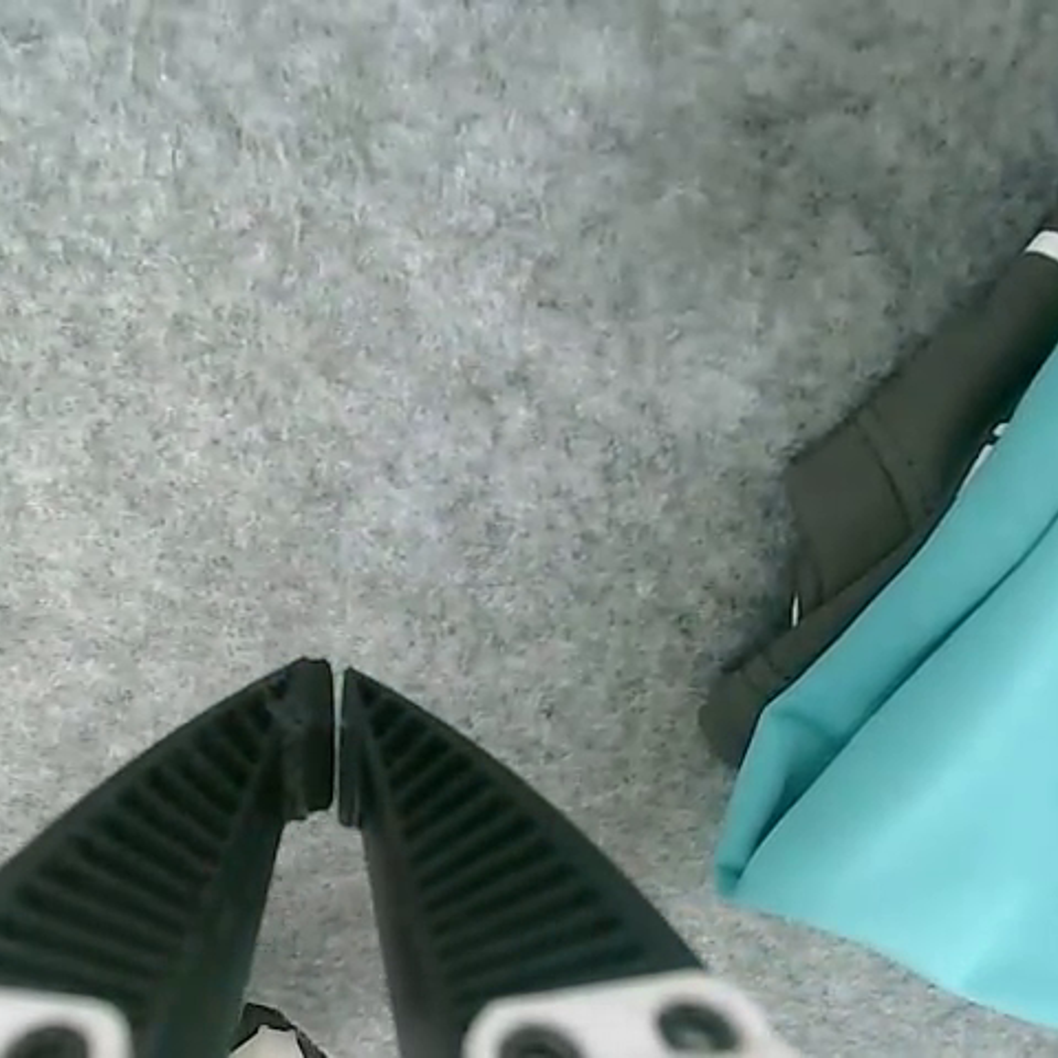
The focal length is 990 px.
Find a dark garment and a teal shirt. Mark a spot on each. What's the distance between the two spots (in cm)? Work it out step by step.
Dark garment: pixel (876, 483), depth ≈ 19.6 cm
Teal shirt: pixel (904, 814), depth ≈ 19.2 cm
Difference in the image plane ≈ 6.4 cm
Depth difference = 19.6 - 19.2 = 0.4 cm
Total distance = √(difference in the image plane² + depth difference²) = √(6.4² + 0.4²) = 6.4 cm
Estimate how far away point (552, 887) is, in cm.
9.2
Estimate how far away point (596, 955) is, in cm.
8.4
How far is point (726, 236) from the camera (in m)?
0.195
